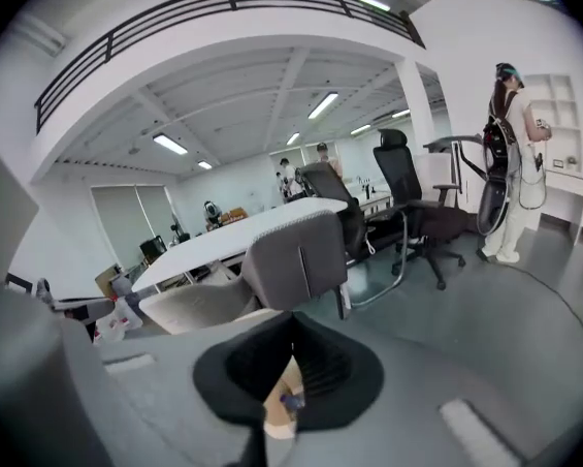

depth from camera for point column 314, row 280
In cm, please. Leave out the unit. 61
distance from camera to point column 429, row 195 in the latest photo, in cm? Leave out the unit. 120
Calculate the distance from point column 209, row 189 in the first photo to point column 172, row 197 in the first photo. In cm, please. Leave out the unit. 140
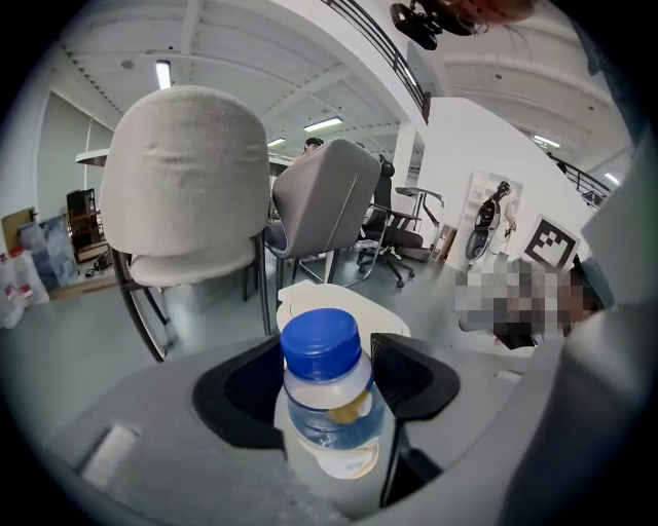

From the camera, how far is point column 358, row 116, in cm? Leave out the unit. 274
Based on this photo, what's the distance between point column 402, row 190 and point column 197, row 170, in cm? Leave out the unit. 256
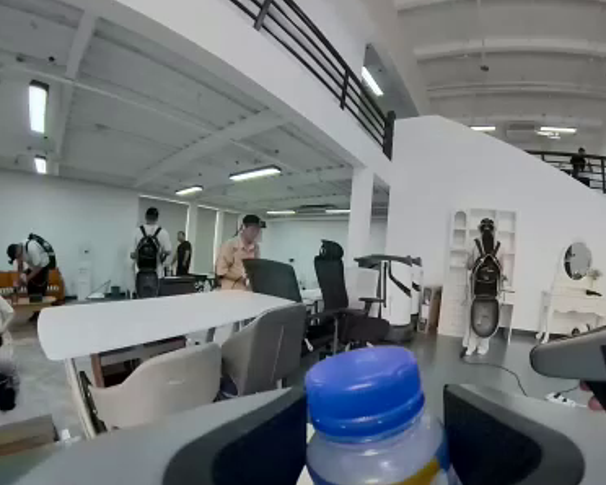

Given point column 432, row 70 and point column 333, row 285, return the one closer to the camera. point column 333, row 285
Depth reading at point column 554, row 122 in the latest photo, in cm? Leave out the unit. 437
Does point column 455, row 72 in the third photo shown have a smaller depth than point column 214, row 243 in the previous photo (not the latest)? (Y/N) N.
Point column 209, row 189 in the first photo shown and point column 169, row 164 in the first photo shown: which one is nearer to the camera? point column 169, row 164 in the first photo shown
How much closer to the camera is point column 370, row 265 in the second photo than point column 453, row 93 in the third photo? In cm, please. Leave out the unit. 390
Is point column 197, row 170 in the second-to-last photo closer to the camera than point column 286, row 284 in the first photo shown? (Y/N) Y.
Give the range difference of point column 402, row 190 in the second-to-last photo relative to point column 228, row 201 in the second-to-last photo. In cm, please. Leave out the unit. 190
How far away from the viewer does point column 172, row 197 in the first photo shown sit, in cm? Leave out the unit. 466
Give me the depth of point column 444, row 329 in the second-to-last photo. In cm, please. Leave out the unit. 88
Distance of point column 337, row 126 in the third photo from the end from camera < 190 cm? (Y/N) N.
